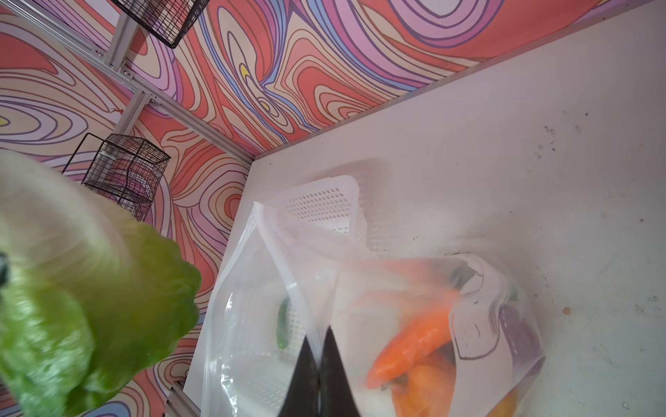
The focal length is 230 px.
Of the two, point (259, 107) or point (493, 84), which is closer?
point (493, 84)

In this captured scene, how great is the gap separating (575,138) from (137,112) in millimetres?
955

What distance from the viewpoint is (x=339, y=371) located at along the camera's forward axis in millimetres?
70

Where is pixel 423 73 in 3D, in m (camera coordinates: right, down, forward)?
(0.223, -0.272, 0.504)

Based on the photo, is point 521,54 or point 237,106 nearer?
point 521,54

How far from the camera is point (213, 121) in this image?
805mm

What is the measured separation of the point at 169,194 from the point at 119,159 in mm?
151

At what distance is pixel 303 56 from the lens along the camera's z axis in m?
0.534

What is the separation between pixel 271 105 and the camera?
685mm

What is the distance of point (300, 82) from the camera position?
0.597m

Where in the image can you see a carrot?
[415, 343]

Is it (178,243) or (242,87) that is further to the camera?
(178,243)

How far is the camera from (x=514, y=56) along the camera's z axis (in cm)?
41.6

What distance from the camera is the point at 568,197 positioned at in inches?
11.44

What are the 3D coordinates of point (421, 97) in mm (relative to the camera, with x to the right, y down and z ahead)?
(218, -220, 499)

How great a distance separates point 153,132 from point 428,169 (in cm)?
78.3

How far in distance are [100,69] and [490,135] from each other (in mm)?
939

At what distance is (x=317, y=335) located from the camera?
8.5cm
